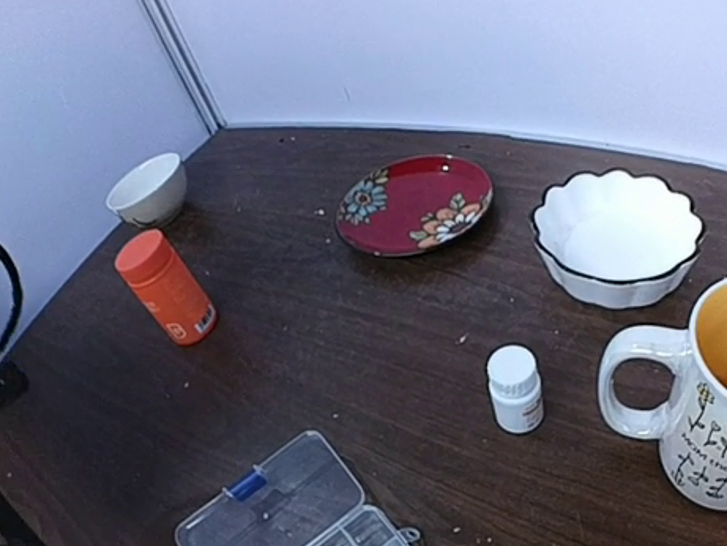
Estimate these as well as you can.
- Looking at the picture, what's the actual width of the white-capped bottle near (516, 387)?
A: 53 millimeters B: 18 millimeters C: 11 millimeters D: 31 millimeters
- D
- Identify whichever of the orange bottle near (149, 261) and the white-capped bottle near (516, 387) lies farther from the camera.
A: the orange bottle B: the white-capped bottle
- A
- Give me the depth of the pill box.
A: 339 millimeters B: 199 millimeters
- A
